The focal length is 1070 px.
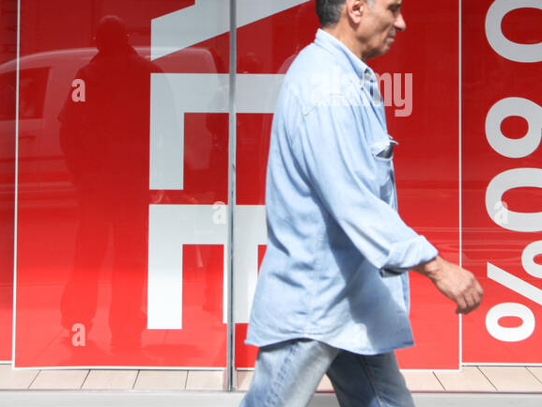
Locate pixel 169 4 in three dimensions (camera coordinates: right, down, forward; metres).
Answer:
(-0.42, -0.83, 4.50)

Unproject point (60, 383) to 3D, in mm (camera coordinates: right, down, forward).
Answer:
(-852, 727, 4526)

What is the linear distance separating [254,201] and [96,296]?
2.56ft

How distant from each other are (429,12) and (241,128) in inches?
36.8

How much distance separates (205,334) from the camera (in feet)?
15.1

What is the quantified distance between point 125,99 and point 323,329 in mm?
1794

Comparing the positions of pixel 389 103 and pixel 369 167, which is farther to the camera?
pixel 389 103

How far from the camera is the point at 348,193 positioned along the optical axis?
2981 millimetres

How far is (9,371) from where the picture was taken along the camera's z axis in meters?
4.61

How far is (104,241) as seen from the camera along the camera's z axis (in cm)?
465

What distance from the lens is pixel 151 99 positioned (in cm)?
457

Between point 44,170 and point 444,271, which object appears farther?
point 44,170

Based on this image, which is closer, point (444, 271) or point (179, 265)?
point (444, 271)

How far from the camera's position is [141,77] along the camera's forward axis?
4.56 m

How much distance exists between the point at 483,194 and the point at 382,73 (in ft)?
2.21

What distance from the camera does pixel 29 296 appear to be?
470 cm

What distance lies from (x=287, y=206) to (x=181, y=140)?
1.46 meters

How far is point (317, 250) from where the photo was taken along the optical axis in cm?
318

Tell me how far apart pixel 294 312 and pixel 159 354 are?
1.56 meters

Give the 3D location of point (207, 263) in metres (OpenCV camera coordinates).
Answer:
(-0.27, 0.25, 4.61)

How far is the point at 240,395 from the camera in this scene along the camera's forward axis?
435 centimetres
